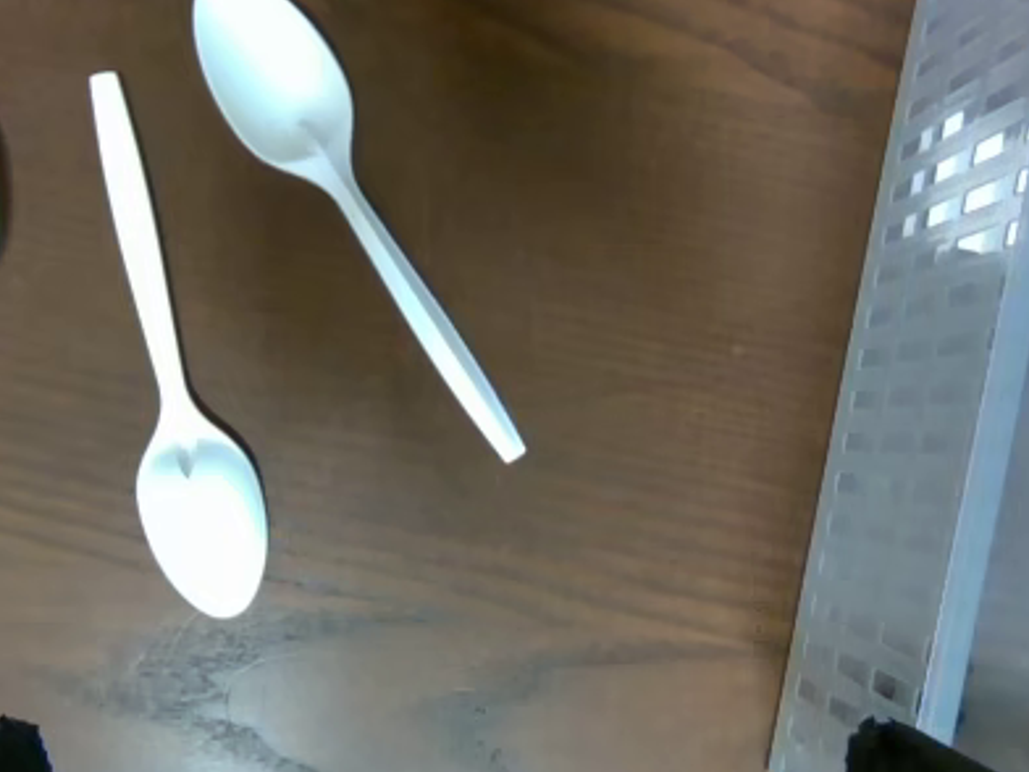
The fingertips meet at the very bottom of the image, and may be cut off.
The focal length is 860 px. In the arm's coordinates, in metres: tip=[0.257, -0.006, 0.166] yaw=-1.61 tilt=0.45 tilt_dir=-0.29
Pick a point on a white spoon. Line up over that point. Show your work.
White spoon: at (266, 59)
Going straight down, the gripper lands at: (369, 560)
Gap right in the image ≈ -0.034 m
Gap up in the image ≈ 0.153 m
Image right, in the arm's axes = (cos(yaw), sin(yaw)) = (cos(-1.61), sin(-1.61)) = (-0.039, -0.999)
Image up, in the arm's axes = (-sin(yaw), cos(yaw)) = (0.999, -0.039)
Move = gap right * image right + gap up * image up = -0.034 * (-0.039, -0.999) + 0.153 * (0.999, -0.039) = (0.154, 0.028) m
Goal = tip + move = (0.257, -0.006) + (0.154, 0.028) = (0.411, 0.022) m
Length of the move = sqrt(0.154^2 + 0.028^2) = 0.157 m
Lined up before the move (within 0.02 m)? 0.157 >= 0.02, so no
